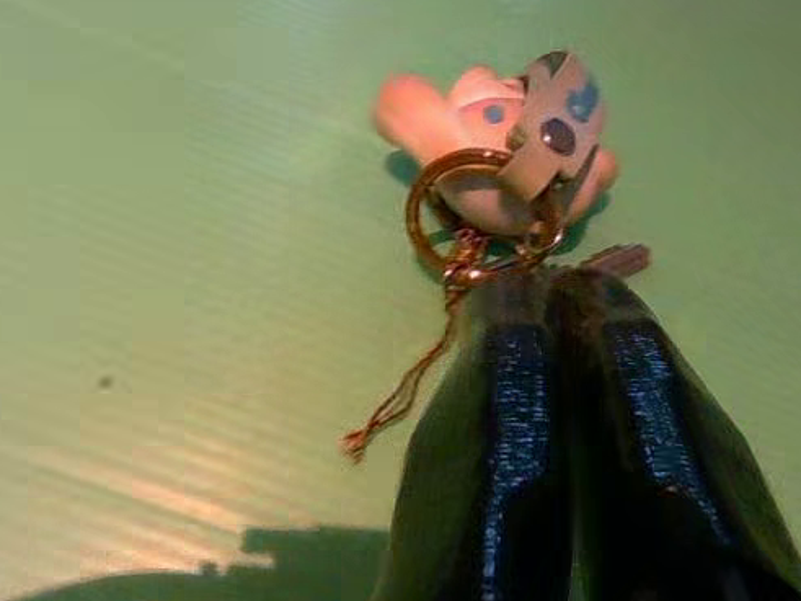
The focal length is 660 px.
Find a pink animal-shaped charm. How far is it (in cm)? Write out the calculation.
Position in the image: (542, 116)
Endpoints: (484, 65), (511, 236)
Size in pixels = √((511 − 484)² + (236 − 65)²) = 173 px
Actual size ≈ 3.4 cm
Depth = focal length × actual size ÷ size in pixels = 660 × 3.4 ÷ 173 = 13.0 cm
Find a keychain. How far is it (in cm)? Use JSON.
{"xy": [514, 160], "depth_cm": 11.6}
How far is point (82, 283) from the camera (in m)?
0.112
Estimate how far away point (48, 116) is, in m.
0.127
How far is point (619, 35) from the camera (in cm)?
18.6
